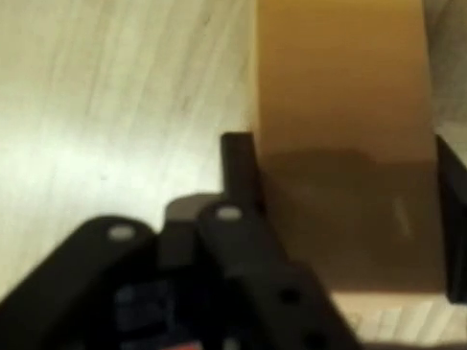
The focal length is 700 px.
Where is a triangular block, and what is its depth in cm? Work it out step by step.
Location: (342, 56)
Opposite edges: (251, 139), (432, 128)
Size in pixels = sqrt((432 - 251)^2 + (139 - 128)^2) = 181 px
True size: about 3.8 cm
Depth = focal length * true size / size in pixels = 700 * 3.8 / 181 = 14.7 cm
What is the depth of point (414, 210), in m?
0.144
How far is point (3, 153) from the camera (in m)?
0.204
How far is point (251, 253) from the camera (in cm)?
11.2
